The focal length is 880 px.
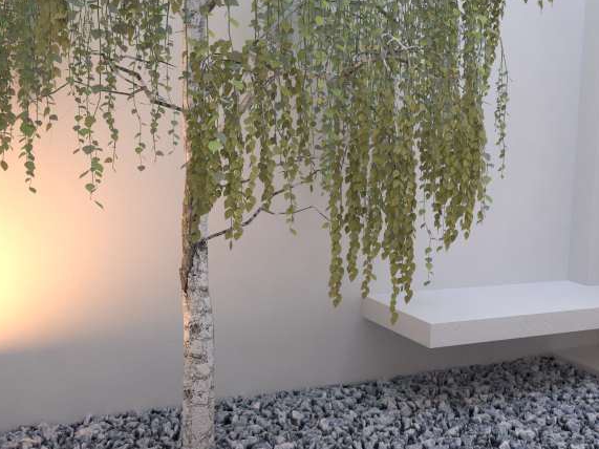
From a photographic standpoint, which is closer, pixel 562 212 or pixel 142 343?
pixel 142 343

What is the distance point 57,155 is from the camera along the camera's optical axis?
3800 millimetres

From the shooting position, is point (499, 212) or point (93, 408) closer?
point (93, 408)

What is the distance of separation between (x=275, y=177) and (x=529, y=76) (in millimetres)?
1356

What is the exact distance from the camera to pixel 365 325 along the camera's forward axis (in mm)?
4276

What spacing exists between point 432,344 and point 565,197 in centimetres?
141

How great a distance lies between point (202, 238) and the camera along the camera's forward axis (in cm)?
343

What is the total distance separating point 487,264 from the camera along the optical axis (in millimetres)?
4457

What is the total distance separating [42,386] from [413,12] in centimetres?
204

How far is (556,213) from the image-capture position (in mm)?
4559

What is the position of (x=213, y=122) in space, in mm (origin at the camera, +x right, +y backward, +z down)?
(-211, -2525, -262)

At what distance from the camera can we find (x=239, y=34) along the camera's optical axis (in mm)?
3950

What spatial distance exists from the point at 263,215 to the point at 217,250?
233 millimetres

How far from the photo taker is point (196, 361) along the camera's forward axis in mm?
3433

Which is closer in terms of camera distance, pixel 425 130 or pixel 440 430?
pixel 425 130

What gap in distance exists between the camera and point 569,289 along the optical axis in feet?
14.3

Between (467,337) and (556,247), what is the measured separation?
116cm

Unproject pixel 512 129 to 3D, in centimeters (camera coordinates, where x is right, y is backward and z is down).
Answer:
(101, -442, -49)

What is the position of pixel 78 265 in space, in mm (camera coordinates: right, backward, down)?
(-789, -3864, 165)

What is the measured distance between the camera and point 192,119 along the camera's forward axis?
259cm

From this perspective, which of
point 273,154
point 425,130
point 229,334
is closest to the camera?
point 273,154

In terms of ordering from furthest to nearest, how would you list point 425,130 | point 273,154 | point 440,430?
point 440,430 > point 425,130 > point 273,154

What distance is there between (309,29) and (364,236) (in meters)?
0.68
